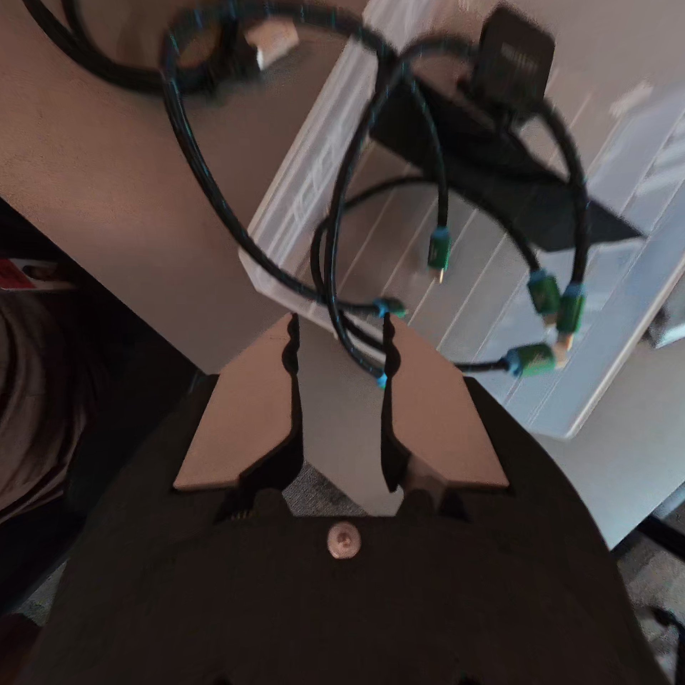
Prompt: Is point (504, 397) at less than 410 mm from the camera?
Response: yes

Prompt: Point (277, 102) is how far from the camera?
Response: Estimated at 231 mm.

Prompt: I'd like the distance from the camera to point (298, 485).
Response: Its depth is about 1065 mm.

Prompt: Order point (175, 399) and point (337, 584) by distance to the camera: which is closest?
Response: Point (337, 584) is closer to the camera.

